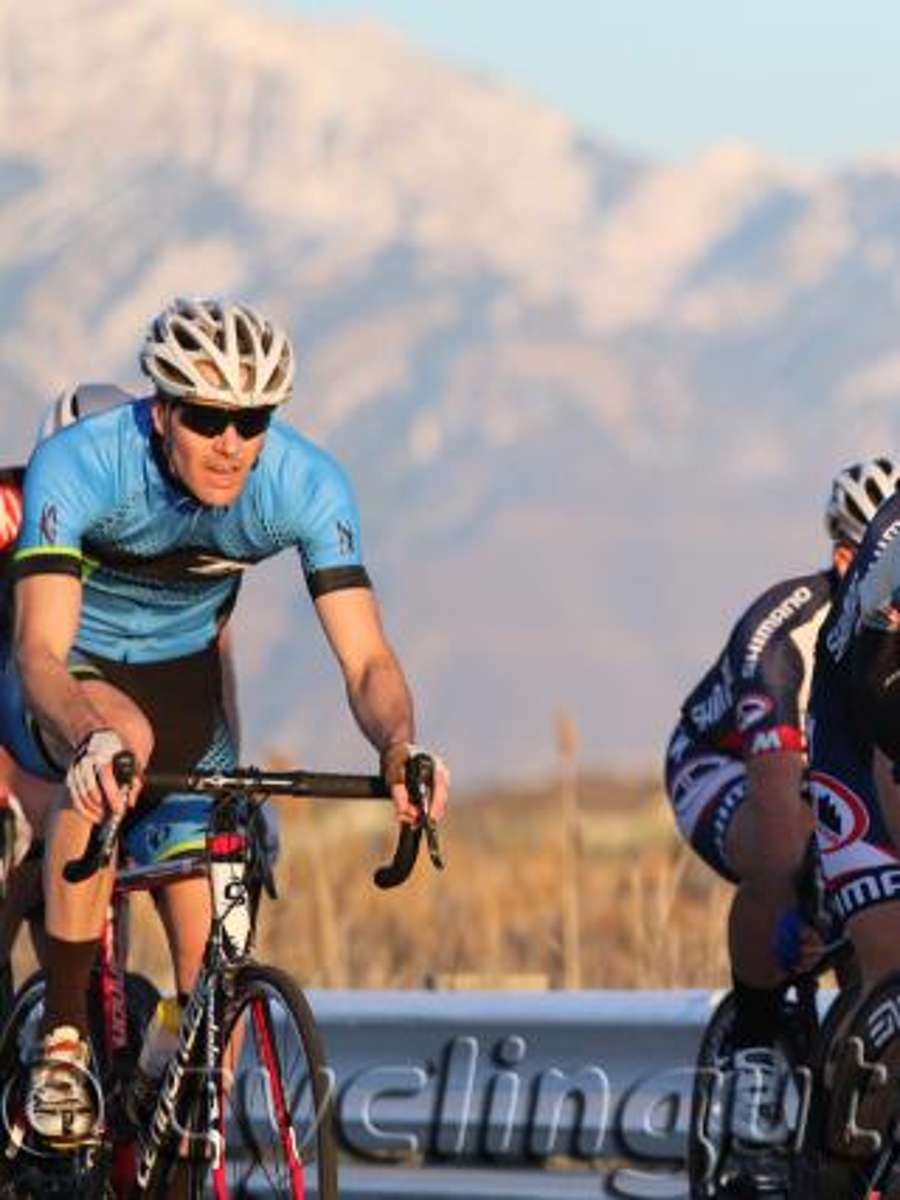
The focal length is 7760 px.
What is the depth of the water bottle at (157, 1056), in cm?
1701.6
